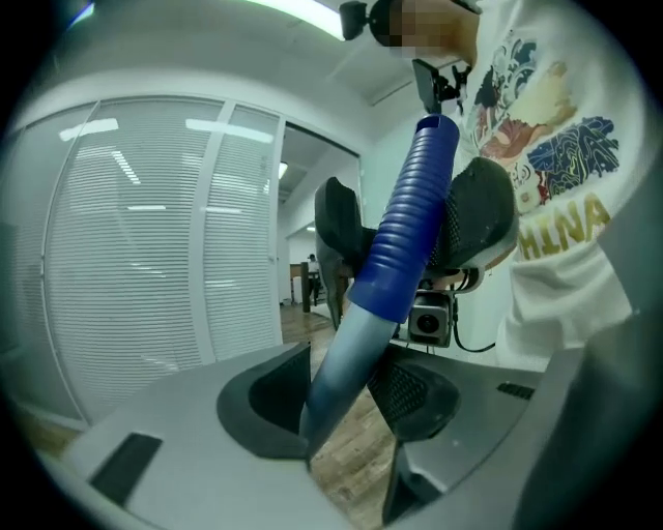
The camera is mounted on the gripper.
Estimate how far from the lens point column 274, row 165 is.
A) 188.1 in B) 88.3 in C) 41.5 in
C

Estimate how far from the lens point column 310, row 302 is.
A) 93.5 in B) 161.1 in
B

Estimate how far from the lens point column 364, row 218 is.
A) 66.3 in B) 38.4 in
A

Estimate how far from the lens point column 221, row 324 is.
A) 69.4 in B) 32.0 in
B

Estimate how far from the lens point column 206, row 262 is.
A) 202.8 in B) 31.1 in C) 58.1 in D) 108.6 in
B

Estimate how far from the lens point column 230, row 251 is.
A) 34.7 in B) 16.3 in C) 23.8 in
A

